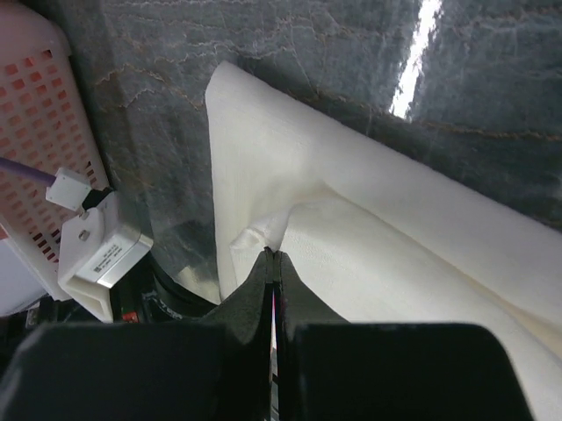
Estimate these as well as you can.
The depth of the spot at pixel 59,176 is 8in.
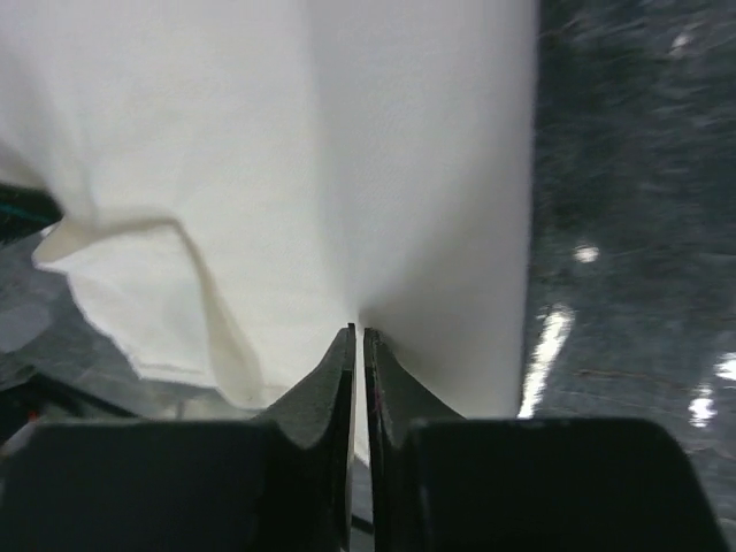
The depth of the spot at pixel 41,25 is 6in.
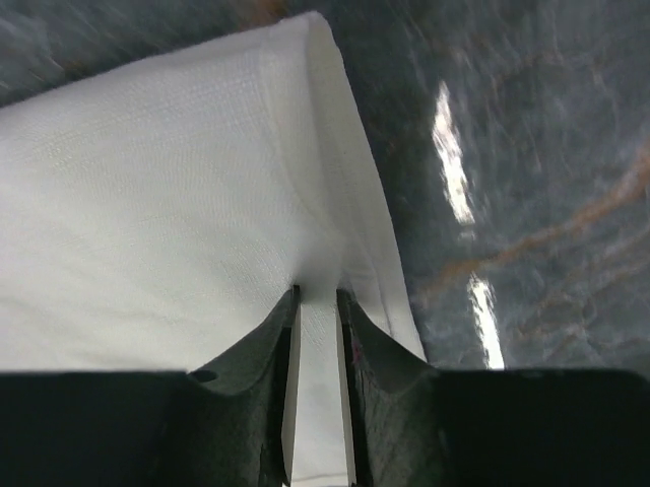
The depth of the spot at pixel 144,193 is 5in.
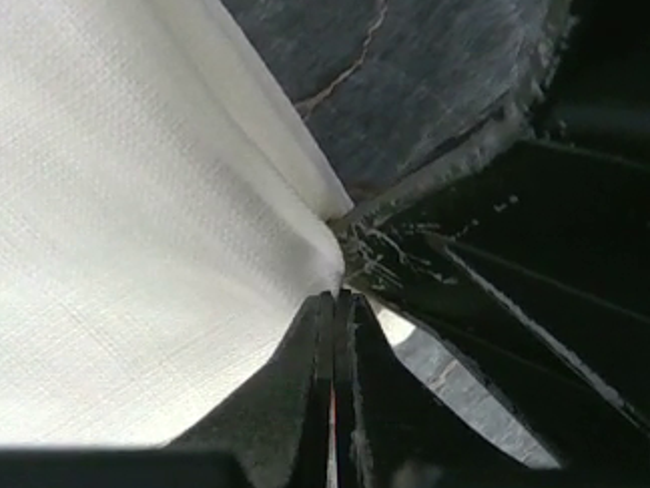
The depth of the spot at pixel 221,346 is 7in.
